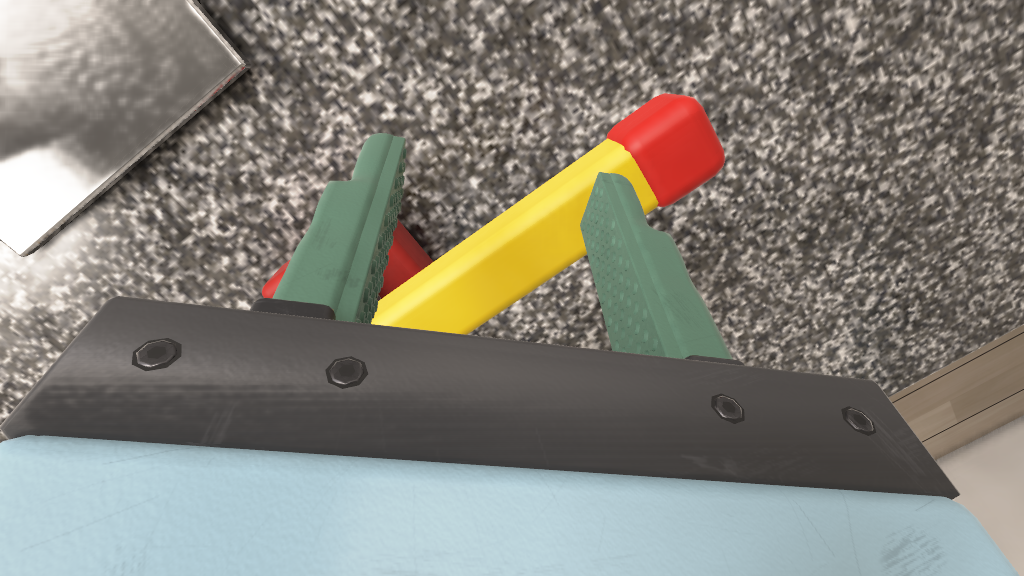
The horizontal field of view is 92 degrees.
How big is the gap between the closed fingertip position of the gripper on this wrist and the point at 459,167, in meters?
0.223

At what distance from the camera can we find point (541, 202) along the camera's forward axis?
19.4cm

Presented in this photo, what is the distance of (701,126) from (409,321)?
13.6 centimetres

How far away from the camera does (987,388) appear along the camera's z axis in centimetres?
163.3

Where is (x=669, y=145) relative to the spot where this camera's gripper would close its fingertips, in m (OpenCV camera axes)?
(0.062, -0.022, 0.034)

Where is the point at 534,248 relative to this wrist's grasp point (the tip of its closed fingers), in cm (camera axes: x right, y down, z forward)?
(1.3, 1.6, 4.7)

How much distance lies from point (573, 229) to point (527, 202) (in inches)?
0.92

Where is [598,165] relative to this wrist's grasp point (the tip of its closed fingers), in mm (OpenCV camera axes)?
(37, -15, 39)

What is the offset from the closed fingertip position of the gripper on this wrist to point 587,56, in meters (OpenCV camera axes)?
(0.056, -0.127, 0.189)

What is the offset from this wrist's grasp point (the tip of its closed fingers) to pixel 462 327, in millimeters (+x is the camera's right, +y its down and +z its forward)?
(-17, 48, 58)

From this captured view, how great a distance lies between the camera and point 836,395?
74 mm

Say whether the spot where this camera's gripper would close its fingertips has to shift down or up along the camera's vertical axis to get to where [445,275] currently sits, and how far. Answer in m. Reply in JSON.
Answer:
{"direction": "down", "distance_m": 0.026}

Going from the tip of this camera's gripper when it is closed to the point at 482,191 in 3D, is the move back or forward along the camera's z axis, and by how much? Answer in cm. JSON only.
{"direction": "forward", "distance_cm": 22.1}

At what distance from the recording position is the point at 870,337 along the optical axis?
17.94 inches

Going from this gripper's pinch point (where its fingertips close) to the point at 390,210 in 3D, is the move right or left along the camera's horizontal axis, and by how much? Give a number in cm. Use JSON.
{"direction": "left", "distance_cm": 2.5}

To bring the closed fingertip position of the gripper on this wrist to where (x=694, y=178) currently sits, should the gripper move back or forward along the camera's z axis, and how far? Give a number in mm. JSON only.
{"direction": "forward", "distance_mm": 40}

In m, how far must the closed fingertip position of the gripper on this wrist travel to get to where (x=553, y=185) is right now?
0.056

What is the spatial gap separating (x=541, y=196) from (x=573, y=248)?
0.081 ft

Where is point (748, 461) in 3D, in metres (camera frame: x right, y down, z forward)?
(0.029, 0.022, 0.062)

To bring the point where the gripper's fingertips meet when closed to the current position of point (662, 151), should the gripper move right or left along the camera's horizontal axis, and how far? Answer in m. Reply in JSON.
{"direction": "right", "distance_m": 0.060}
